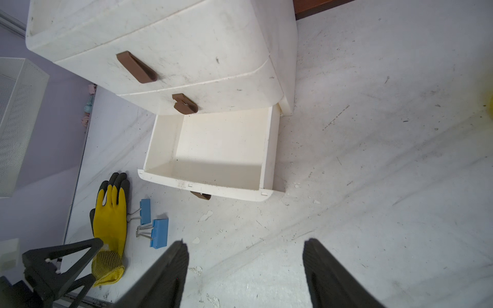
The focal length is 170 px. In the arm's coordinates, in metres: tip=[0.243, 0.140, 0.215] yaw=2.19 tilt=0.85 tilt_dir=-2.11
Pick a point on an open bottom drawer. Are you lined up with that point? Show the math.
Open bottom drawer: pixel (207, 186)
Where the gripper would land, going straight down: (298, 222)
Offset right in the picture ~ -0.119 m
Offset up in the picture ~ 0.048 m
Picture right, in the arm's axes = (cos(yaw), sin(yaw)) = (cos(2.19), sin(2.19)) = (-0.580, 0.814)
Picture up, in the arm's axes = (-sin(yaw), cos(yaw)) = (-0.814, -0.580)
Move = offset right * picture right + offset up * picture up = -0.119 * (-0.580, 0.814) + 0.048 * (-0.814, -0.580) = (0.030, -0.125) m
Target = tip + move = (0.243, 0.140) + (0.030, -0.125) = (0.273, 0.015) m
Length of the move = sqrt(0.030**2 + (-0.125)**2) = 0.129 m
Lined up (within 0.02 m)? 0.129 >= 0.02, so no
